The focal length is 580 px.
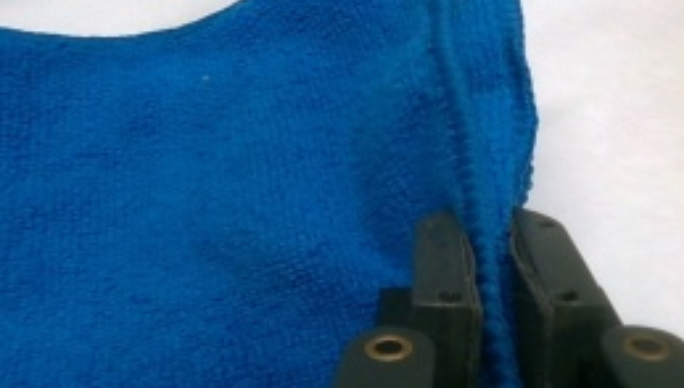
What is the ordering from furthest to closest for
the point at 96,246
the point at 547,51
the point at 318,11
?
the point at 547,51 → the point at 318,11 → the point at 96,246

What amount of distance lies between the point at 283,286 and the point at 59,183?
0.227ft

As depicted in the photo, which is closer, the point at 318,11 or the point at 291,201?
the point at 291,201

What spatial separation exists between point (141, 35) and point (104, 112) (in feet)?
0.095

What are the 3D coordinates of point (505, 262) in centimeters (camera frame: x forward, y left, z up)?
(9.2, -2.7, -1.1)

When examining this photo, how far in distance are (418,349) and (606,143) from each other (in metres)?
0.140

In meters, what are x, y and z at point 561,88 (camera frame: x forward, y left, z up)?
(0.192, -0.076, 0.037)

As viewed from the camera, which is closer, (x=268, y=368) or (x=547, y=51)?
(x=268, y=368)

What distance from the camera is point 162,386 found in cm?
12.0

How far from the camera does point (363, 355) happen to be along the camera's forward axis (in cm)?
6.9

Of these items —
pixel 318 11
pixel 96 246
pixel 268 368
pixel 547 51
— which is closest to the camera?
pixel 268 368

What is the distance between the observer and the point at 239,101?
0.170 metres

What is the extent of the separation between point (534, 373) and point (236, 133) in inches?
4.40

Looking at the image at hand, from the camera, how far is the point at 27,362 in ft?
0.400

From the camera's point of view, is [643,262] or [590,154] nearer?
[643,262]

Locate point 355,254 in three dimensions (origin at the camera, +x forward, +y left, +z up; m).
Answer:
(0.133, -0.003, -0.014)

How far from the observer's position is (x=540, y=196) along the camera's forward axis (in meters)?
0.169

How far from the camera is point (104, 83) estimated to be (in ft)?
0.584

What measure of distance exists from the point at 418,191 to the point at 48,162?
0.104m

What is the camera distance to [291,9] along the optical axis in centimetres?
17.2

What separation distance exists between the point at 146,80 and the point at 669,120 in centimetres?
16.9

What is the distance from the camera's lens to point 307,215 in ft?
0.458

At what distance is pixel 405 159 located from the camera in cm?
12.3
